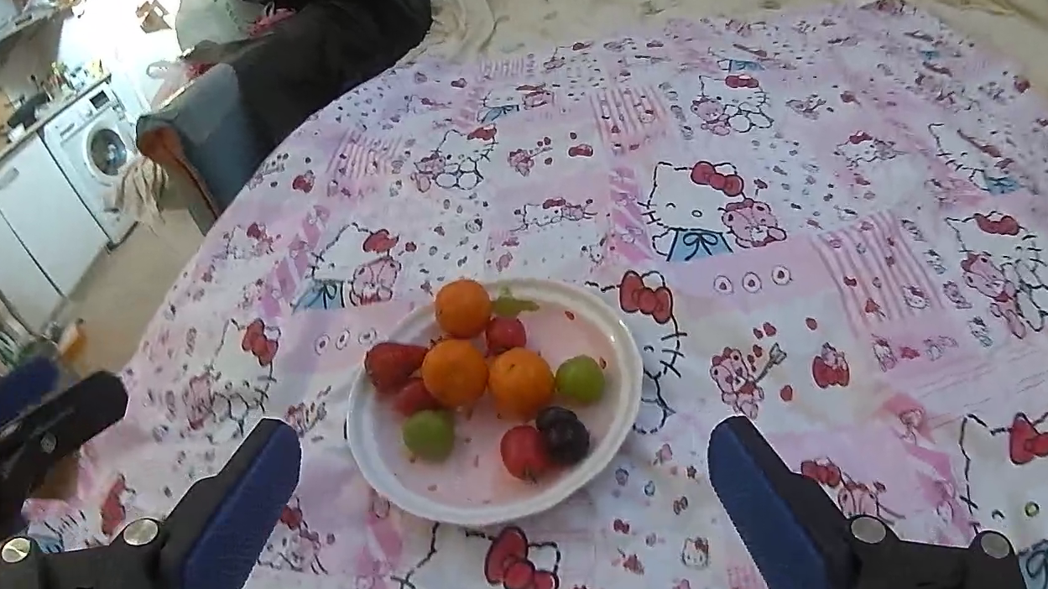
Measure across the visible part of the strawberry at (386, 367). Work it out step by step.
Physical size ~ 3.7 cm
Endpoints: (372, 382), (409, 344)
Size in pixels = sqrt((409 - 372)**2 + (382 - 344)**2) = 53 px
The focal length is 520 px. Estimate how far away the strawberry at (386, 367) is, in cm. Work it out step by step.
Distance from the camera = focal length * physical size / size in pixels = 520 * 3.7 / 53 = 36.3 cm
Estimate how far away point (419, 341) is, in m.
0.39
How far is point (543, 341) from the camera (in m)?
0.38
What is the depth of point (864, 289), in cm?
29.3
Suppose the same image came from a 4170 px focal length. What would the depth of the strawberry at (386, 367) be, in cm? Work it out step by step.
Distance from the camera = focal length * physical size / size in pixels = 4170 * 3.7 / 53 = 291.1 cm
